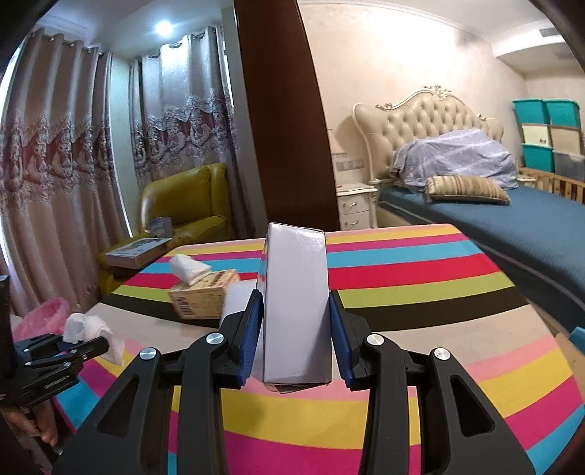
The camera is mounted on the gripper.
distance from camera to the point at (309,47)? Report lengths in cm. 62.3 centimetres
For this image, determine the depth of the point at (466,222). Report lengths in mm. 817 millimetres
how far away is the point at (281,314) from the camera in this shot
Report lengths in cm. 10.1 centimetres
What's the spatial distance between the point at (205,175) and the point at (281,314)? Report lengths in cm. 171.3 centimetres
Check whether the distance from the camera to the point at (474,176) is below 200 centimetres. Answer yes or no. yes
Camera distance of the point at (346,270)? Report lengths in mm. 358 millimetres
